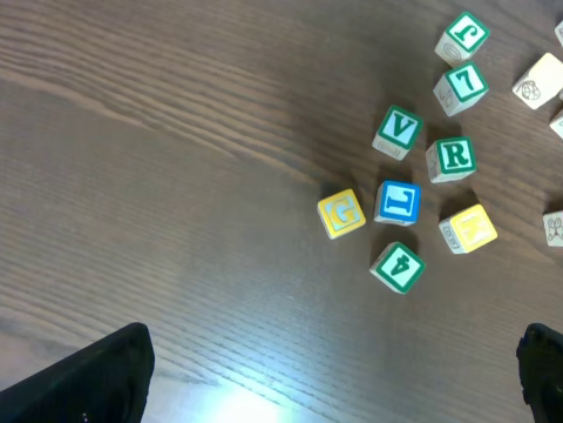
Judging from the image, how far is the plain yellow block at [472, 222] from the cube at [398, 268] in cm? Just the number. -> 7.0
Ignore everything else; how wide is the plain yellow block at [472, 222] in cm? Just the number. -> 2.9
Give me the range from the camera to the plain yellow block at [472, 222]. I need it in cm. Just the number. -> 30.3
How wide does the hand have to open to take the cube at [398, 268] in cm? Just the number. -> 3.3
